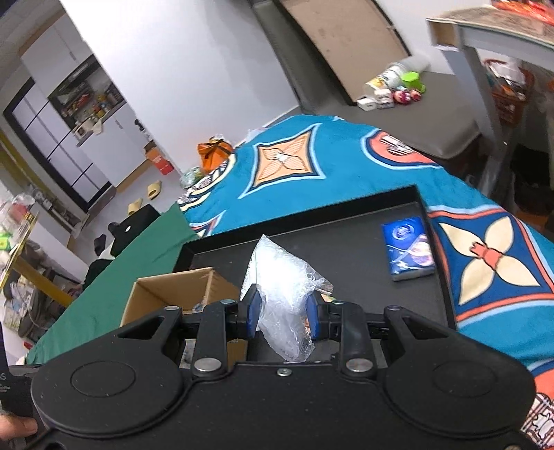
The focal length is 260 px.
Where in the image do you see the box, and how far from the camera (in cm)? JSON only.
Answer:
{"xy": [166, 290], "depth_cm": 33.7}

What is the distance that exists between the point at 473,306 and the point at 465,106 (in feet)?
1.65

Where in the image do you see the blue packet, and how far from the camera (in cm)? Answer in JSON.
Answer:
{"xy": [410, 248], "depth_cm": 27.5}

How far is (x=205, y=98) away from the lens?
4.465 ft

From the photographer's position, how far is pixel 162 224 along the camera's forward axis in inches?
24.38

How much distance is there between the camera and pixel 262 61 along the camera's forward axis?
4.596 ft

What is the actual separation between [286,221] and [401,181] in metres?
0.19

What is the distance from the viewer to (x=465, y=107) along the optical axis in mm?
457

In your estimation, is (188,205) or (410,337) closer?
(410,337)

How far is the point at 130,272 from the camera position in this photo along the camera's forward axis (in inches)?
22.09

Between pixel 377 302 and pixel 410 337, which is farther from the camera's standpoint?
pixel 377 302

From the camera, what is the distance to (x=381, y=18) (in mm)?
622

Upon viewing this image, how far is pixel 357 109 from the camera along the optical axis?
2.102ft

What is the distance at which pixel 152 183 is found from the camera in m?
2.11

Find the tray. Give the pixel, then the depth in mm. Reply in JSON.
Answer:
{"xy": [345, 235], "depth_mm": 355}

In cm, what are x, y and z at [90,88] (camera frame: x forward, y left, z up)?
(198.0, 220.2, 158.6)

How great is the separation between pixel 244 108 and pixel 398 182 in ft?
4.58

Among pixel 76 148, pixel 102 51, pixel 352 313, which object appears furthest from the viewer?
pixel 76 148

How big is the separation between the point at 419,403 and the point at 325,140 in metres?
0.54

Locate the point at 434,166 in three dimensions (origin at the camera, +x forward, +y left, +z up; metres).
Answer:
(0.355, -0.240, 0.098)

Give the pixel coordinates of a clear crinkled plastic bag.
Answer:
(284,277)
